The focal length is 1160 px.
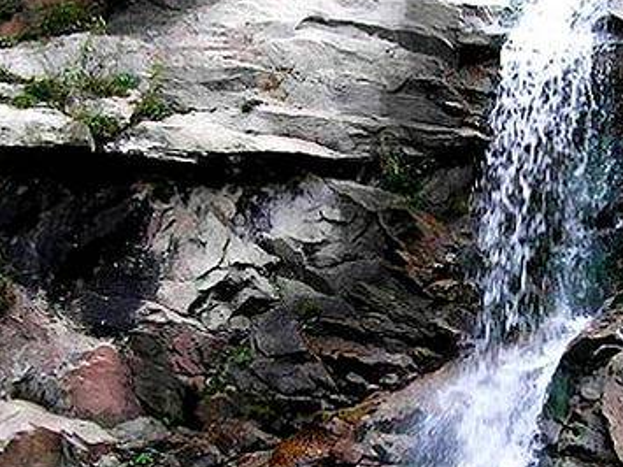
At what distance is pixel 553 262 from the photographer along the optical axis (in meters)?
19.9

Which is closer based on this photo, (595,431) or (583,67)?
(595,431)

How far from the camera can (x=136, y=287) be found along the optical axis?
1987 centimetres

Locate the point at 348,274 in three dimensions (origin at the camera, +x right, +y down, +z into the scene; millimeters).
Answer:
(636, 706, 19921)

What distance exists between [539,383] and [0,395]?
8344 millimetres

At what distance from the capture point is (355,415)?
18.3m

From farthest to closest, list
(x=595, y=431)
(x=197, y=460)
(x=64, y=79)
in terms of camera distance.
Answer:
(x=64, y=79) > (x=197, y=460) > (x=595, y=431)

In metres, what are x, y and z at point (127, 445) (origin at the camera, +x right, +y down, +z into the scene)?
(-2.79, 3.25, 18.15)

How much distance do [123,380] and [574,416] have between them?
7302 millimetres

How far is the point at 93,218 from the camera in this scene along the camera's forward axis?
20.7 m

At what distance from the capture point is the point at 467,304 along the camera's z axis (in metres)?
20.0

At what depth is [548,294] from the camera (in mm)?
19628

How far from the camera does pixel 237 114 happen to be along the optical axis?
21048 millimetres

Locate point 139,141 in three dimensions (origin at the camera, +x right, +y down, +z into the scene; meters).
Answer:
(-2.88, -1.55, 20.46)

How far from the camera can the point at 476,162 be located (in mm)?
21371

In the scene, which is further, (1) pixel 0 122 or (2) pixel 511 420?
(1) pixel 0 122

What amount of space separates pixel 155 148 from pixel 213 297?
2834 millimetres

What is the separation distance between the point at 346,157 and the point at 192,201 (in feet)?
9.14

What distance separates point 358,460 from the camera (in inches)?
674

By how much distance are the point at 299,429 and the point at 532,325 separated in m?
4.29

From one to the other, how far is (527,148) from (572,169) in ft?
3.18

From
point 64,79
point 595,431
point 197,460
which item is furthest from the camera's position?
point 64,79
